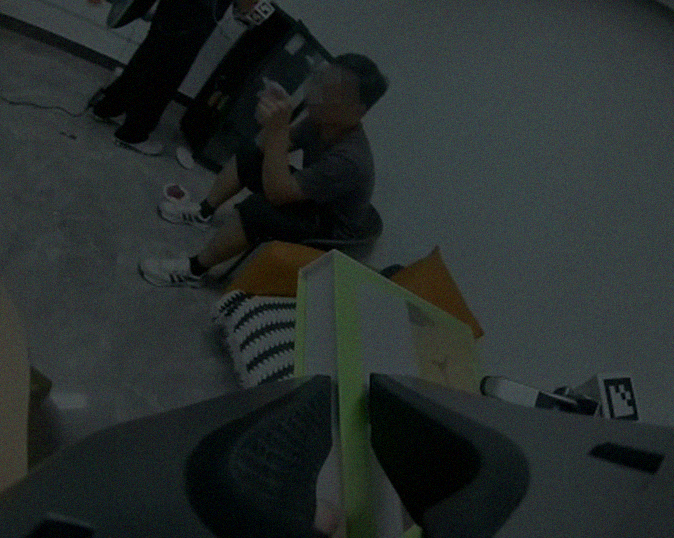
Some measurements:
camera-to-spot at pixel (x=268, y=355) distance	690 mm
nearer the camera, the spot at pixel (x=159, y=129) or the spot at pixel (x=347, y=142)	the spot at pixel (x=347, y=142)
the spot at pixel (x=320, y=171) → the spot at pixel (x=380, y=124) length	956 mm
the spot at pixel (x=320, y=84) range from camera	727 mm
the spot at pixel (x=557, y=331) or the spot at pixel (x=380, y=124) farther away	the spot at pixel (x=380, y=124)
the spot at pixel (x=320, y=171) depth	817 mm
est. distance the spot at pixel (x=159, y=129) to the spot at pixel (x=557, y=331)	2510 mm
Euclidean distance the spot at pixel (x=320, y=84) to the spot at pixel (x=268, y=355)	875 mm
